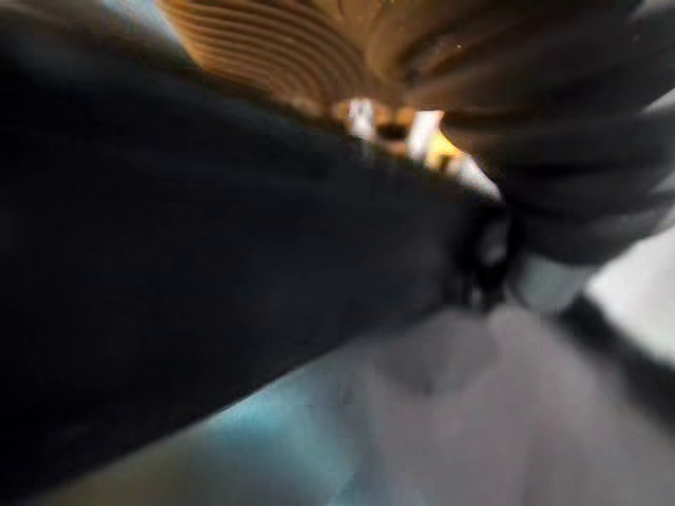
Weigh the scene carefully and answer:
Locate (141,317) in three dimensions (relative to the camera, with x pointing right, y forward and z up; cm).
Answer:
(-2.4, 3.8, -0.7)

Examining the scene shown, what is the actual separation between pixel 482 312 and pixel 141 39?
0.11m

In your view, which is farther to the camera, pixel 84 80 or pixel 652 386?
pixel 652 386

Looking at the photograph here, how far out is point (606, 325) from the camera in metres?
0.14

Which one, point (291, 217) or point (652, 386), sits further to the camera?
point (652, 386)

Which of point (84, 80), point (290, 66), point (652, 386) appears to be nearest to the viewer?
point (84, 80)

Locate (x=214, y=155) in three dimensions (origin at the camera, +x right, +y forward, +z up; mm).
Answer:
(-17, 40, 13)

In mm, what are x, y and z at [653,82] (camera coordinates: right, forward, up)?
(45, 46, 26)

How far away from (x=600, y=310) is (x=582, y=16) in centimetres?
15.6

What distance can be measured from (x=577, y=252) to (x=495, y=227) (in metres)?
0.02

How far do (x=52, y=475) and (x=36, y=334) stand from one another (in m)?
0.01

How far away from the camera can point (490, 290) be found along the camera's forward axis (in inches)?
4.21

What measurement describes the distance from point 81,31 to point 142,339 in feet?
0.10

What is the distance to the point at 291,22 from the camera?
69 millimetres

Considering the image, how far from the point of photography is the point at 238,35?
85 millimetres

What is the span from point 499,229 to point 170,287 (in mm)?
88

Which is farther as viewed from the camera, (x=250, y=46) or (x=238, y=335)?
(x=250, y=46)

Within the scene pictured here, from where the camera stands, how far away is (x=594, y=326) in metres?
0.14

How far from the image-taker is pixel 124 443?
0.03 meters

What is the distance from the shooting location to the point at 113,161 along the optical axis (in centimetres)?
3.3

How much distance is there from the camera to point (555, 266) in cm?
8.4

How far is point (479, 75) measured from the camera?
5.5 centimetres

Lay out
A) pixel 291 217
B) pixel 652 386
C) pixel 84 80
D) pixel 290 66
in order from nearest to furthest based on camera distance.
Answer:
pixel 84 80 < pixel 291 217 < pixel 290 66 < pixel 652 386
